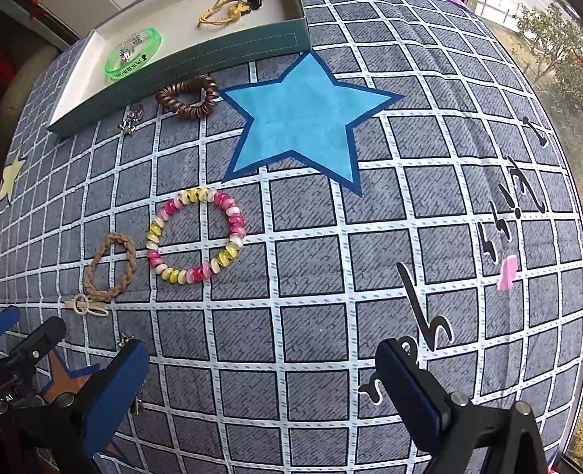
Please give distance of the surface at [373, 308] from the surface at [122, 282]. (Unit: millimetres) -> 175 mm
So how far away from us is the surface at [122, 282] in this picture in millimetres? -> 170 mm
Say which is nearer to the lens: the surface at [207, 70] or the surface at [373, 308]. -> The surface at [373, 308]
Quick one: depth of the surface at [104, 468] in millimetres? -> 146 mm
